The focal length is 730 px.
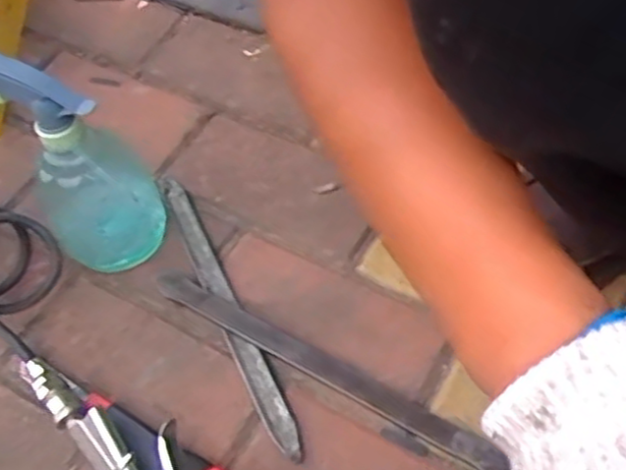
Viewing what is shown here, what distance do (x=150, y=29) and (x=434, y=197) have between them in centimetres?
57.1

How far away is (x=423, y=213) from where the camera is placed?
0.279m

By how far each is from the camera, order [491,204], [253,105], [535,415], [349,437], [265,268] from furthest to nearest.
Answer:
1. [253,105]
2. [265,268]
3. [349,437]
4. [491,204]
5. [535,415]

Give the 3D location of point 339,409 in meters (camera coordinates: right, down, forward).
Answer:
(0.019, 0.122, 0.510)

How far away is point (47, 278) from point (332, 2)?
0.417m

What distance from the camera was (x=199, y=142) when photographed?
2.215ft

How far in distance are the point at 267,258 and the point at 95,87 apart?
0.929 feet

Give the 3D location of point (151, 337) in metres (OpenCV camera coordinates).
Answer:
(-0.125, 0.080, 0.565)

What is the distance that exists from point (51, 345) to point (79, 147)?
163 mm

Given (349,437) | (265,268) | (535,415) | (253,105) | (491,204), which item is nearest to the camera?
(535,415)

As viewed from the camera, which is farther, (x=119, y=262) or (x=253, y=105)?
(x=253, y=105)

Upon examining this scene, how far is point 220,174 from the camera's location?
2.127 ft

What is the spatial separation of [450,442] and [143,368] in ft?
0.763

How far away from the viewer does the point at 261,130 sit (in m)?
0.670

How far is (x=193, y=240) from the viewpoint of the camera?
606mm

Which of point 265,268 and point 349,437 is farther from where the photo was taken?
point 265,268

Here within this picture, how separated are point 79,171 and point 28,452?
20.7 cm

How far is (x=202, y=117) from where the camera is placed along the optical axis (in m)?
0.692

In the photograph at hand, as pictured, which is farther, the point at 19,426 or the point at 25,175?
the point at 25,175

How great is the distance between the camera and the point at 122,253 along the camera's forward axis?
1.936 ft

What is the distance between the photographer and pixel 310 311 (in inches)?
22.13

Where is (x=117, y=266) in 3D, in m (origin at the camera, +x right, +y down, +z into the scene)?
(-0.159, 0.026, 0.592)

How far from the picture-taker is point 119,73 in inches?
29.22
